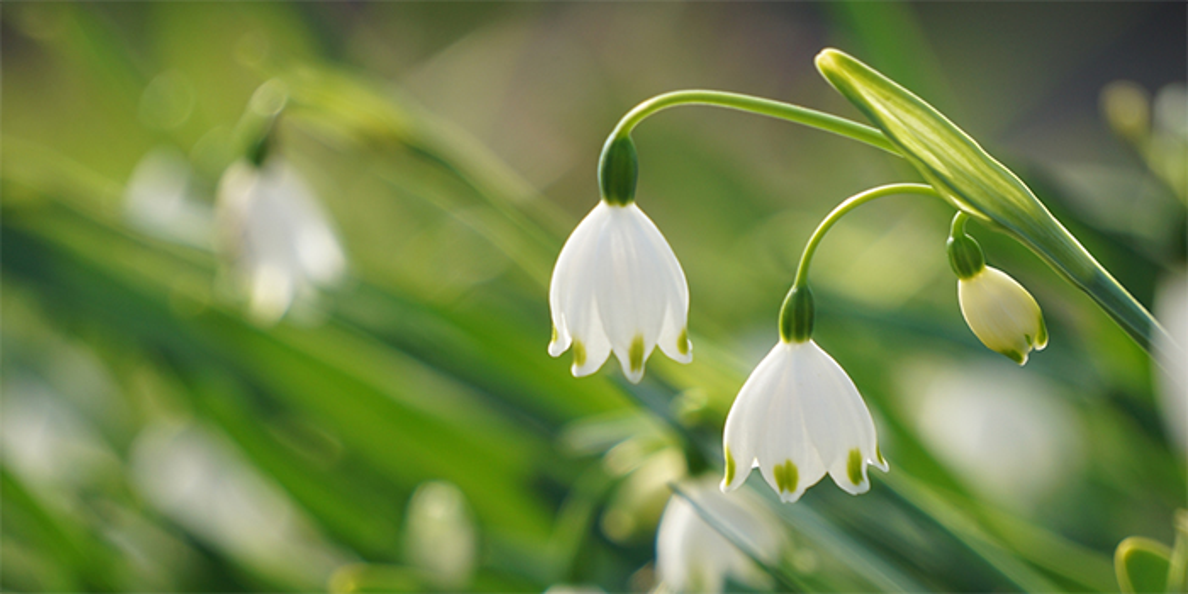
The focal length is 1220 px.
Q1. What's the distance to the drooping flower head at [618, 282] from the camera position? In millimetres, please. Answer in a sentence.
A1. The camera is separated from the drooping flower head at [618, 282] by 145 mm.

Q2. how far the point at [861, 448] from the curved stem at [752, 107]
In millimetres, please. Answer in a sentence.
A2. Taking depth into account, the point at [861, 448] and the curved stem at [752, 107] are 42 mm apart.

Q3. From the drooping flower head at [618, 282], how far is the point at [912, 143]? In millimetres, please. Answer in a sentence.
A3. The distance separating the drooping flower head at [618, 282] and the point at [912, 143] is roughly 38 mm.

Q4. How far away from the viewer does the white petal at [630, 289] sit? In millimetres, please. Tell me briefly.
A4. The white petal at [630, 289] sits 145 mm from the camera.

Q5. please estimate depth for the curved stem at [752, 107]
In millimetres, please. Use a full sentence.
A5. The distance between the camera and the curved stem at [752, 107] comes out to 127 mm.

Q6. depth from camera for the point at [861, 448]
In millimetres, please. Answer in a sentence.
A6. From where the picture was taken, the point at [861, 448] is about 140 mm away.

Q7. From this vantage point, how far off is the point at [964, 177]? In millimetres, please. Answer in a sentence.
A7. Along the camera's viewing axis, the point at [964, 177] is 130 mm out.

